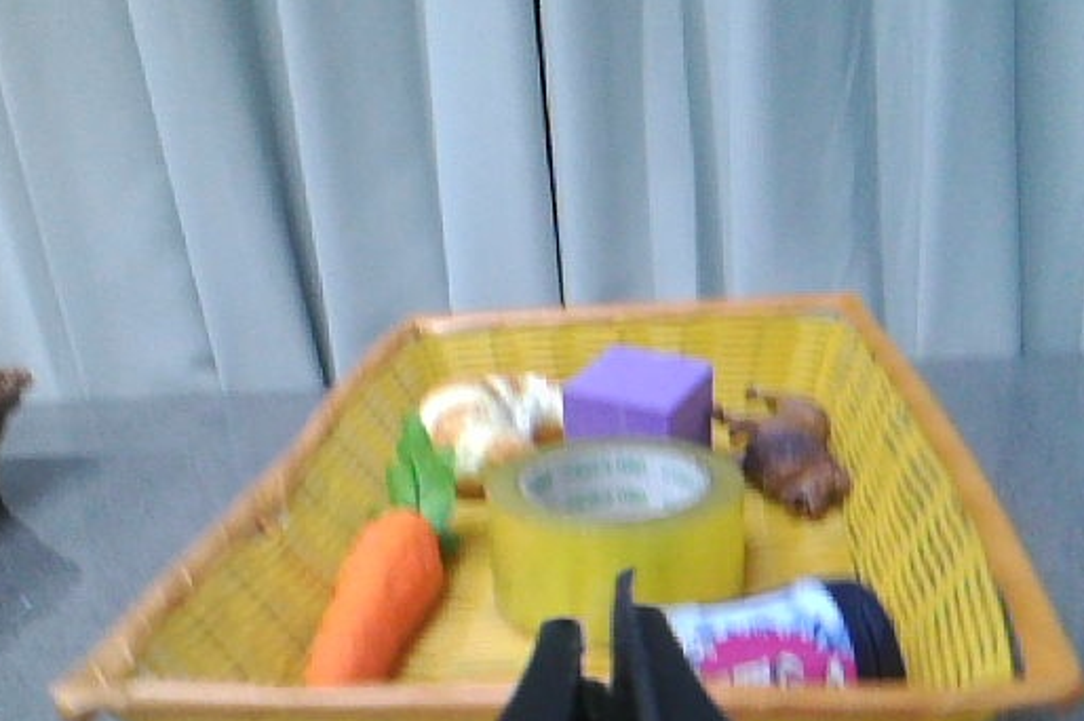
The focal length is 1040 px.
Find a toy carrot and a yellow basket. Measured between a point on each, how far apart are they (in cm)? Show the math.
Toy carrot: pixel (393, 576), depth ≈ 42.2 cm
Yellow basket: pixel (247, 593), depth ≈ 39.4 cm
Gap across the image ≈ 5.0 cm
Depth gap = 42.2 − 39.4 = 2.8 cm
Total distance = √(gap across the image² + depth gap²) = √(5.0² + 2.8²) = 5.7 cm
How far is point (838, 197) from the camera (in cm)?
74.4
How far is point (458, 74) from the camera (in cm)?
74.2
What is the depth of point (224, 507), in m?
0.61
